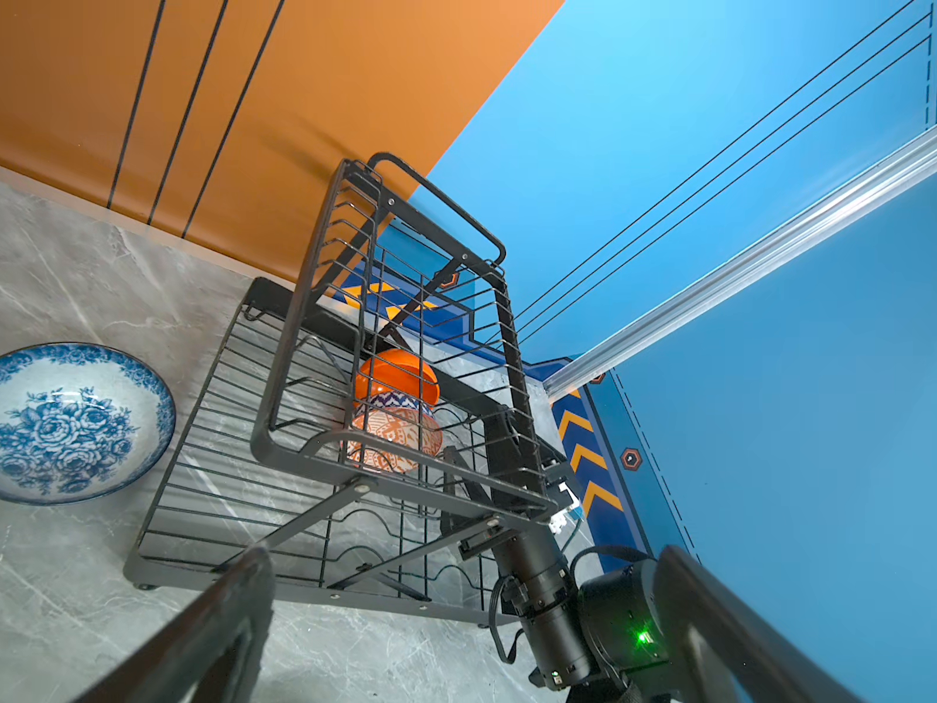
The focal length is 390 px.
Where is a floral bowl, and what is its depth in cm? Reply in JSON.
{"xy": [61, 418], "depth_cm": 31.3}
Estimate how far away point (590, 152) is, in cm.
52.4
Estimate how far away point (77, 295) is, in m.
0.371
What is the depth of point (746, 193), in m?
0.636
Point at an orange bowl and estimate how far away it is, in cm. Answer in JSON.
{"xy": [397, 369], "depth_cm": 47.7}
